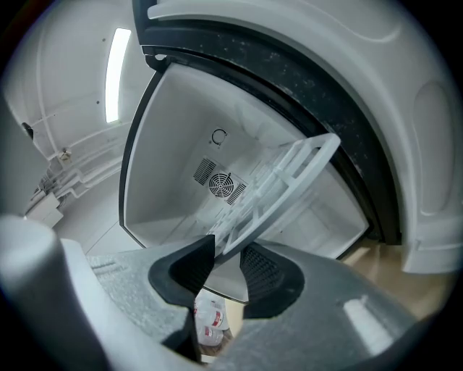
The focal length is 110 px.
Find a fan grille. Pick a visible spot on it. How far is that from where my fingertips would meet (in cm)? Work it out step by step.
Where the fingertips would meet: pixel (223, 234), depth ≈ 10.7 cm
Fan grille: pixel (221, 183), depth ≈ 35.2 cm
Ahead = object depth − fingertip depth = 35.2 − 10.7 = 24.5 cm
Right of the fingertips ≈ -2.5 cm
Down from the fingertips ≈ -5.2 cm
Total distance = √(ahead² + right² + down²) = √(24.5² + (-2.5)² + (-5.2)²) = 25.2 cm
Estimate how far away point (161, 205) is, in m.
0.35
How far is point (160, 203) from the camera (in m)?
0.34
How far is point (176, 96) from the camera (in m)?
0.14
